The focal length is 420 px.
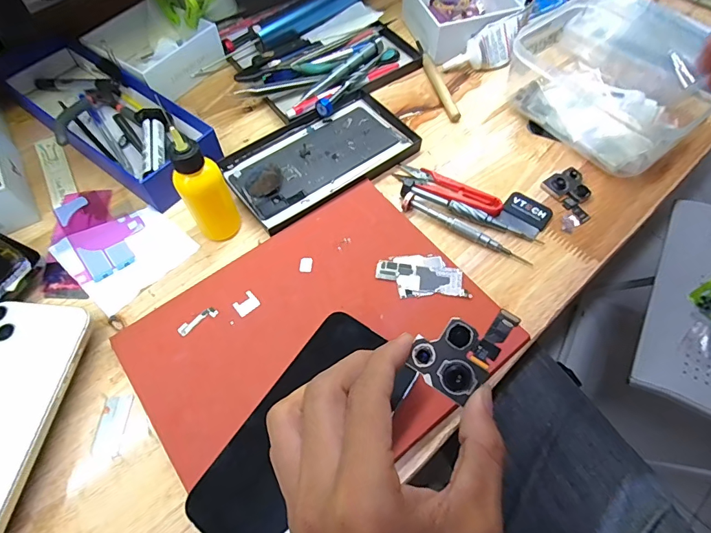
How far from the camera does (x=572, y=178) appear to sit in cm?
38.9

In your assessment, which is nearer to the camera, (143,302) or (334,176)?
(143,302)

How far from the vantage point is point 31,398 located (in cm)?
27.7

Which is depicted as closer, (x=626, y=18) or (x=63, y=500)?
(x=63, y=500)

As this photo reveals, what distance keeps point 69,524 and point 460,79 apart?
508 millimetres

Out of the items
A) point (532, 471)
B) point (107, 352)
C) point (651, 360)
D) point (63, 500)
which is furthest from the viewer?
point (651, 360)

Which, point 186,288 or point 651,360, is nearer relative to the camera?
point 186,288

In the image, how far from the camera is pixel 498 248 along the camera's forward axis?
14.02 inches

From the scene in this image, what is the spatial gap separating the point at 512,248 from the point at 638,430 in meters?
0.935

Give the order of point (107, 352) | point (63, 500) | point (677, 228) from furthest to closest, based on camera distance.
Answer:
point (677, 228) → point (107, 352) → point (63, 500)

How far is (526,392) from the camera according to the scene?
1.472ft

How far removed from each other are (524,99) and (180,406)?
0.429 metres

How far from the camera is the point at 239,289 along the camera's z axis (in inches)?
13.16

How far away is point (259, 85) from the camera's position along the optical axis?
439 millimetres

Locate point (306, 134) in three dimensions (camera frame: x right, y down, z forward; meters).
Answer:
(-0.050, -0.133, 0.426)

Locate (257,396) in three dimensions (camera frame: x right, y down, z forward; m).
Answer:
(-0.068, 0.090, 0.292)

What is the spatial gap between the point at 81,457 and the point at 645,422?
1.156 meters

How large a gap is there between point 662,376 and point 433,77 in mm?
511

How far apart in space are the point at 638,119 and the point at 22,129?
2.015ft

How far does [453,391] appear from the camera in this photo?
210mm

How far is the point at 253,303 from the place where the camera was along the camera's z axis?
1.079 ft

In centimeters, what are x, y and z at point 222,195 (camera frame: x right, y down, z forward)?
(-10.5, -5.6, 33.6)

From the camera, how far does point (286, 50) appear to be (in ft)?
1.584
